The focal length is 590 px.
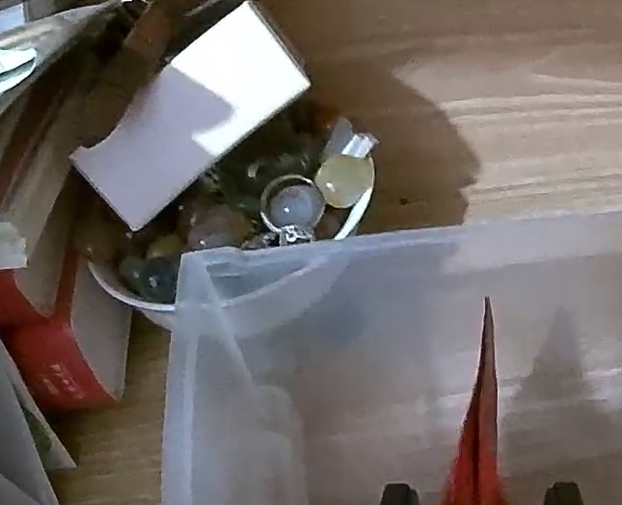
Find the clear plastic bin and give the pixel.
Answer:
[218, 425]

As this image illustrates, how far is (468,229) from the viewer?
15.0cm

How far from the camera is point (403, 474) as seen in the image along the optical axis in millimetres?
180

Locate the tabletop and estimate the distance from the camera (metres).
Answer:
(584, 49), 0.240 metres

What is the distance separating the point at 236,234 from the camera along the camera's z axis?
0.19 meters

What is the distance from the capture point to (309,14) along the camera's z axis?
0.745 ft

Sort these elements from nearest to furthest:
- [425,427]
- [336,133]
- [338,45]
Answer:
[425,427], [336,133], [338,45]

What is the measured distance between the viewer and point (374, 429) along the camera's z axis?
0.19 m

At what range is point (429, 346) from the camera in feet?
0.59

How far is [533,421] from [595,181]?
15.5cm

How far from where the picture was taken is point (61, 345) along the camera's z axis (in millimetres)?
185

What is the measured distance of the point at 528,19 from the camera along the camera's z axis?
9.06 inches

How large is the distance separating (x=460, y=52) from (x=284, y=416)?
0.543 ft

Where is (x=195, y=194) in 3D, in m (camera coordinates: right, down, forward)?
(-0.039, -0.020, 0.195)

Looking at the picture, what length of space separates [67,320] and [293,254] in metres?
0.08

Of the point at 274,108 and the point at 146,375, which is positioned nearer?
the point at 274,108

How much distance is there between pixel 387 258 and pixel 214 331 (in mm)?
48

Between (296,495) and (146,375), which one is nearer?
(296,495)

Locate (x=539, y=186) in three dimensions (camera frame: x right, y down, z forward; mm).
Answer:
(113, -36, 283)
